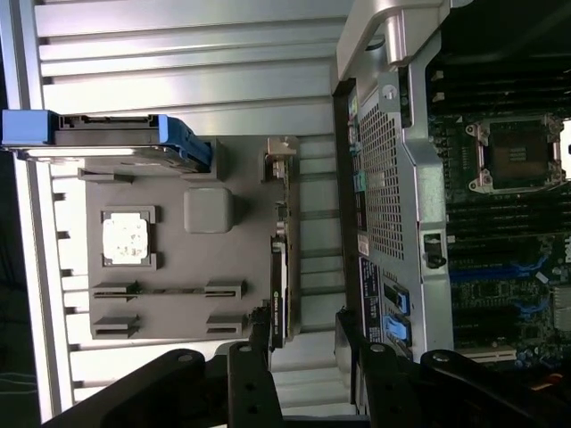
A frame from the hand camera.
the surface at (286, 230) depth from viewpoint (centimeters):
28.8
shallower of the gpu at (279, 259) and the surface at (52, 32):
gpu at (279, 259)
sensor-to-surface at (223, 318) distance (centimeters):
35.3
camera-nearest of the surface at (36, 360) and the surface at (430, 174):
surface at (430, 174)
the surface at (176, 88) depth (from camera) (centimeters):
36.1
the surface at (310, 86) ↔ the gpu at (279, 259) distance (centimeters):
18.8
